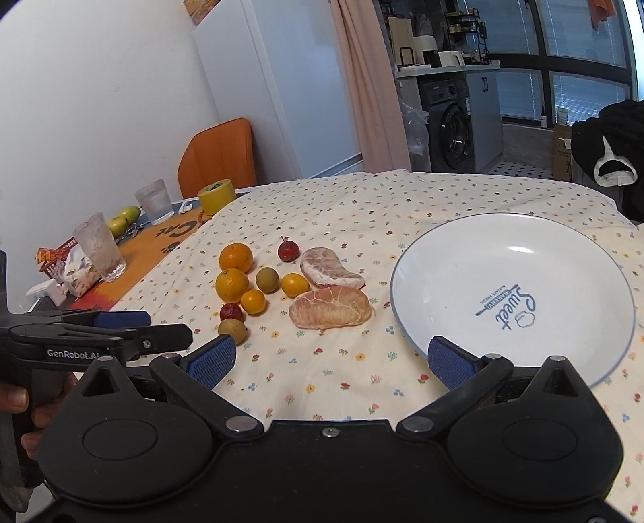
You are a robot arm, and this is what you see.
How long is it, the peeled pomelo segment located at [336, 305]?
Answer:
The overall length of the peeled pomelo segment located at [336, 305] works out to 7.3 centimetres.
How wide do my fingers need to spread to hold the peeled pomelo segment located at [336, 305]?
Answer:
The peeled pomelo segment located at [336, 305] measures 3.7 centimetres across.
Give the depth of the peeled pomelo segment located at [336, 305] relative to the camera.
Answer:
The estimated depth of the peeled pomelo segment located at [336, 305] from the camera is 25.9 centimetres.
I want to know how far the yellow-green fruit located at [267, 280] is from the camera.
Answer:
The photo places the yellow-green fruit located at [267, 280] at a depth of 31.5 centimetres.
